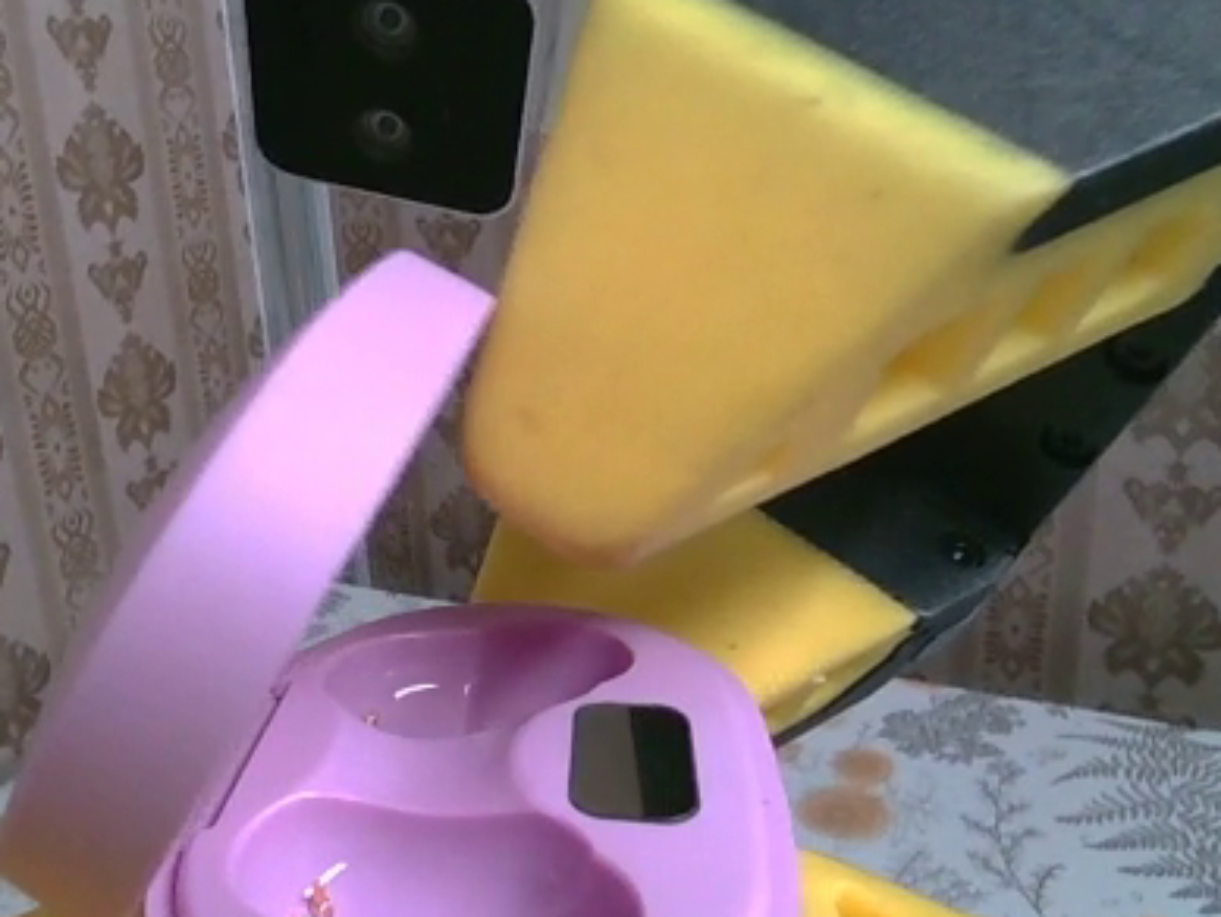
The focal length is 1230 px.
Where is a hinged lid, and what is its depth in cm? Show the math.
Position in the image: (199, 617)
Edge pixels: (143, 531), (307, 623)
Apparent size = sqrt((307 - 143)**2 + (623 - 531)**2) = 188 px
Real size ~ 1.0 cm
Distance = focal length * real size / apparent size = 1230 * 1.0 / 188 = 6.5 cm
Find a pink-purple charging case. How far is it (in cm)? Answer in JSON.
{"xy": [462, 874], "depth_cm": 7.8}
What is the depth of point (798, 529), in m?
0.157
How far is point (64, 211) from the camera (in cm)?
68.7
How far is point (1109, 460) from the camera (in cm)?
63.4
